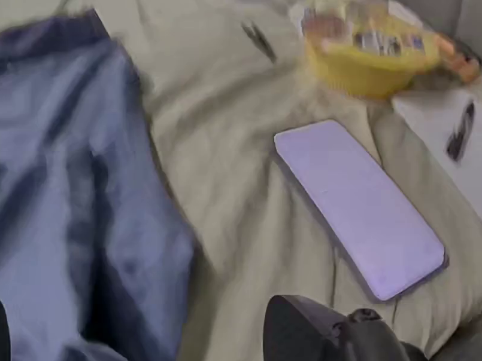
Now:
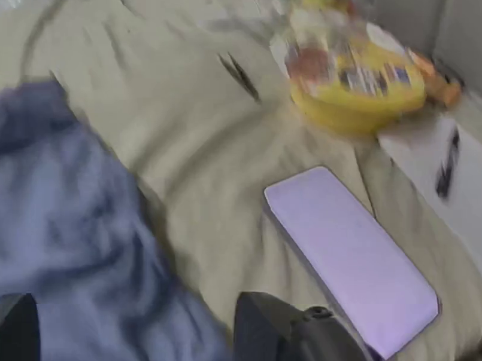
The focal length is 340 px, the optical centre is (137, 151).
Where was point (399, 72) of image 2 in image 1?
[415, 40]
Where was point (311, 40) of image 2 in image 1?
[329, 8]
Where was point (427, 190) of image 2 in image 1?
[439, 151]
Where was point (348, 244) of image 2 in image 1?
[354, 188]
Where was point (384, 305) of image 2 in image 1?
[388, 249]
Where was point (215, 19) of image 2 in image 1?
out of view
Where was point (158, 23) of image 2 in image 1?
out of view
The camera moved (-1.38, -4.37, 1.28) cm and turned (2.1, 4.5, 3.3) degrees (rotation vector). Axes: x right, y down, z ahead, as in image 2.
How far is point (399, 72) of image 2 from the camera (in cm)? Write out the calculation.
In image 1: (415, 40)
Lens distortion: too large to triangulate
Estimated depth ≈ 31.1 cm
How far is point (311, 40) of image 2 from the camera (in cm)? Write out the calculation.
In image 1: (329, 8)
Lens distortion: too large to triangulate
Estimated depth ≈ 37.5 cm
